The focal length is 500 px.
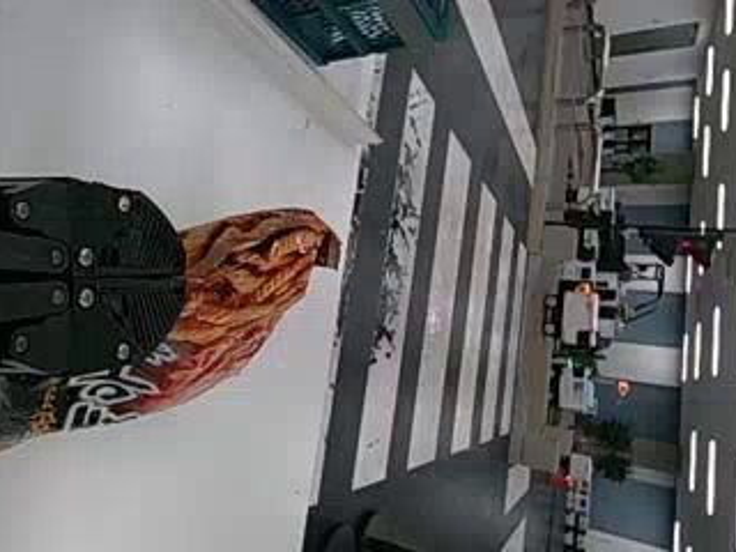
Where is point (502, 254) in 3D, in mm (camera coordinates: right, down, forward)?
(1327, -218, 5046)

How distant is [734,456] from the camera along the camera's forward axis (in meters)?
7.36

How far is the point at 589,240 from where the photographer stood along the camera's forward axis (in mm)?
8658

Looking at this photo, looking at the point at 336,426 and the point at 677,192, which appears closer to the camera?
the point at 336,426

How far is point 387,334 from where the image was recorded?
269.5cm

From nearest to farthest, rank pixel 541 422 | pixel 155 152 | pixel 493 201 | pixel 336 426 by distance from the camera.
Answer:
1. pixel 155 152
2. pixel 336 426
3. pixel 493 201
4. pixel 541 422

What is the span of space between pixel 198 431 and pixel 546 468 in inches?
249.59

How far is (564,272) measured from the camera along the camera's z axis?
8829 millimetres

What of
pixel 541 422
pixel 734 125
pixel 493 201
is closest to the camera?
pixel 493 201

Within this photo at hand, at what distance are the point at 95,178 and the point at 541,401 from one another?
7.62m

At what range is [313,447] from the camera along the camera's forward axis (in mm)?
649

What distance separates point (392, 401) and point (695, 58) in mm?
14361

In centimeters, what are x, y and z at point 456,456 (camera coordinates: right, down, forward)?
(70.2, 144.9, 404.6)

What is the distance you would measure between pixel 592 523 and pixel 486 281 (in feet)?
36.90

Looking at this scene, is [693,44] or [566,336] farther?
[693,44]

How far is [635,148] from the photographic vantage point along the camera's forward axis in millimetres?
14063

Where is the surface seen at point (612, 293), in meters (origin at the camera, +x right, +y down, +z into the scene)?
(4.354, 0.308, 9.134)

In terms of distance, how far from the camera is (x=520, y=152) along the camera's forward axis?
5.58m

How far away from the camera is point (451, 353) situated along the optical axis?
377.3cm

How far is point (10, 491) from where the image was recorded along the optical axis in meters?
0.31

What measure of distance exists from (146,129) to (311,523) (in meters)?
2.10

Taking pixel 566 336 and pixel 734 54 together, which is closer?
pixel 566 336

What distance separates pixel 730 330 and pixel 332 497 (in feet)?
27.61
